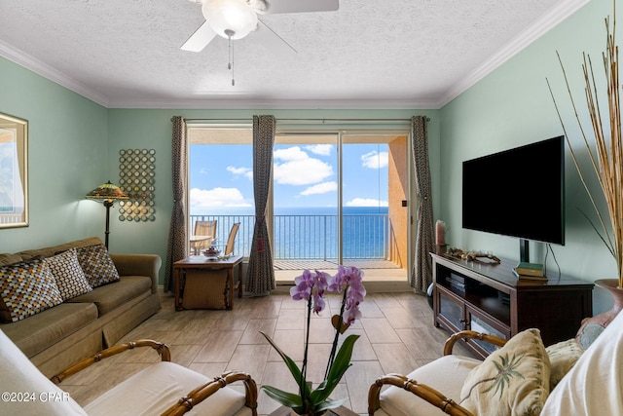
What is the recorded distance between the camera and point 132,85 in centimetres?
379

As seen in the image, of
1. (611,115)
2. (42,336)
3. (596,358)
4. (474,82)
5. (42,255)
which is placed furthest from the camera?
(474,82)

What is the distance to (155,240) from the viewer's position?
4402 mm

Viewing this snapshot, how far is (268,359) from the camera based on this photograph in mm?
2510

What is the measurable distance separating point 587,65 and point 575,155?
1.93 feet

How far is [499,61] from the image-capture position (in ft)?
9.84

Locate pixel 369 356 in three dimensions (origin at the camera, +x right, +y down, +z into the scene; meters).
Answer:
(0.48, 1.23, 2.57)

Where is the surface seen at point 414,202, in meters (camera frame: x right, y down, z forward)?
(1.51, -0.09, 4.55)

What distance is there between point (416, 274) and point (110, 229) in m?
4.37

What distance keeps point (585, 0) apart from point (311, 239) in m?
5.09

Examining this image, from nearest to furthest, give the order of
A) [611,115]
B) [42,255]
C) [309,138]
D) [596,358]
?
[596,358], [611,115], [42,255], [309,138]

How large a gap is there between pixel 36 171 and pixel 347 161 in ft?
12.1

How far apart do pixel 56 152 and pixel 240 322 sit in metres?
2.80

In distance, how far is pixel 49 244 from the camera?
11.0 feet

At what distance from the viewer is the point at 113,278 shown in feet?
10.5

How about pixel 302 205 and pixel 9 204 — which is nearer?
pixel 9 204

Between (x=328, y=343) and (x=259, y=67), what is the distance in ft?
9.45

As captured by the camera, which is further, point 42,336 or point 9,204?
point 9,204

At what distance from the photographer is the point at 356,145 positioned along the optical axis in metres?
4.86

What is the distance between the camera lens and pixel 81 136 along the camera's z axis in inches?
152

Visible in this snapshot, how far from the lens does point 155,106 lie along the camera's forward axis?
4355 millimetres

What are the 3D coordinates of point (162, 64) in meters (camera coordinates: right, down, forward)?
(-1.56, -1.50, 3.23)

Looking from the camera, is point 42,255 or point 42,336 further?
point 42,255
